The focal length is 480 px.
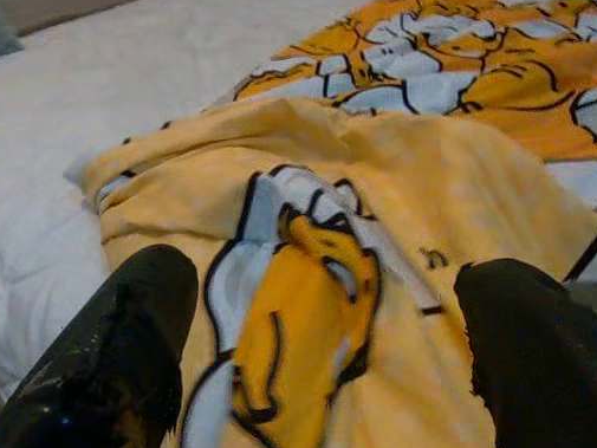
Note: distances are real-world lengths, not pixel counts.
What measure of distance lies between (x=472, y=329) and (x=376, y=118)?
32.0 cm

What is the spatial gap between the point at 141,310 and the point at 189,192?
271 mm

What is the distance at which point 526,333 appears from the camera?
0.254 feet

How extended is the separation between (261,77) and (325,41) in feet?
0.556

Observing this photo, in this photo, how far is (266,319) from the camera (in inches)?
10.65

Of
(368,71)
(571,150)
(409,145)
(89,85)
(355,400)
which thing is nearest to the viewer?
(355,400)

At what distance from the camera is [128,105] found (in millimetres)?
696

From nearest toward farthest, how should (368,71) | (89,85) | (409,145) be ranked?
(409,145), (368,71), (89,85)

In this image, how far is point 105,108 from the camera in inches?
27.43

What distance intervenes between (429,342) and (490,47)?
55.6 cm

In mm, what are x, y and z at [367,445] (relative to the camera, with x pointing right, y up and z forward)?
(33, -106, 233)

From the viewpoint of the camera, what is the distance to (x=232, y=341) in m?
0.276

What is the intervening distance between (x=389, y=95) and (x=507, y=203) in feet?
0.816

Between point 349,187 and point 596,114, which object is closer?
point 349,187

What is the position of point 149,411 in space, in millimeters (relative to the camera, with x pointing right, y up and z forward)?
(-22, -28, 72)

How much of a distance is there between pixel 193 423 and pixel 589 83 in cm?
55.9

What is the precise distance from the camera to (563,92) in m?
0.537

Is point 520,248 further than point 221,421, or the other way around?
point 520,248

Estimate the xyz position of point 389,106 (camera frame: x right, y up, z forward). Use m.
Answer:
(0.096, 0.124, 0.519)

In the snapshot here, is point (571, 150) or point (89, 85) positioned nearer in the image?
point (571, 150)

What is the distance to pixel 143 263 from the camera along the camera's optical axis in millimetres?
93

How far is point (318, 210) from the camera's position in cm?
31.6

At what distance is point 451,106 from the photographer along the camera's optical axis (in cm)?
52.7
